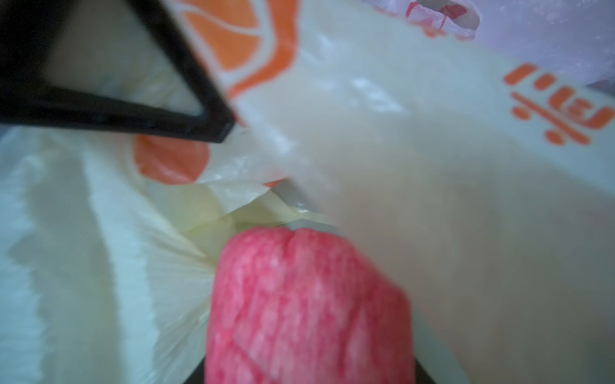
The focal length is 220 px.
Query: Estimate the true distance between the point at [259, 321] and the point at [188, 53]. Report lengths in millimeters.
Result: 92
Query: What's the distance to the point at [175, 86] from the camera position? Report lengths in millimeters.
Result: 89
Query: how about the point at [239, 358], is it farther than 30 mm from the camera
True or false?
Result: true
Query: Farther one, the point at [499, 34] or the point at [343, 327]?
Result: point at [499, 34]
Query: Let me know the depth of the point at [180, 136]. Report lengths in millimeters.
Result: 94
Query: i need the depth for the point at [259, 321]
Report lengths in millimeters.
Result: 67
Query: Find the depth of the point at [188, 53]. Report lengths in millimeters.
Result: 81
Query: Kindly provide the distance between the point at [239, 358] and the point at [499, 34]. Report lengths in millimeters.
Result: 351
